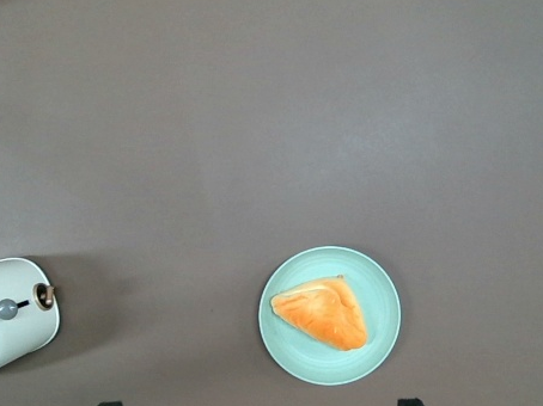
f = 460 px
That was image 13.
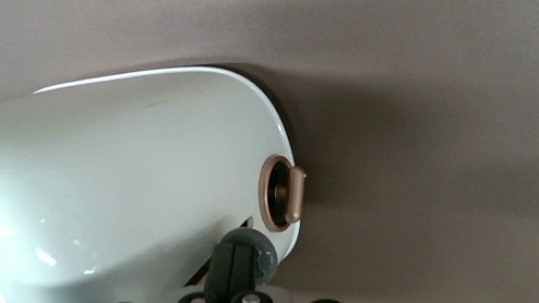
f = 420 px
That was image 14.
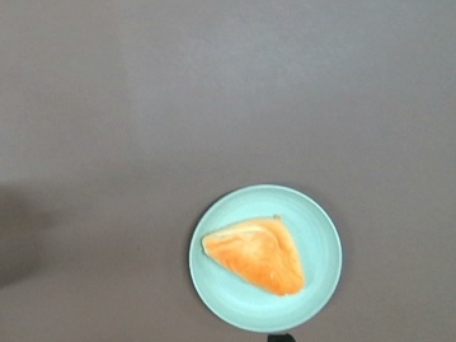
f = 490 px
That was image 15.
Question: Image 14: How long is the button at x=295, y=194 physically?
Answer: About 1.5 in.

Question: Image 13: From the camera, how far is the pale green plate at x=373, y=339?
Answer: Looks like 26.0 in.

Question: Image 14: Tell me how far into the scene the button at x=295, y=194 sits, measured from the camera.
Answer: The button at x=295, y=194 sits about 8.5 in away.

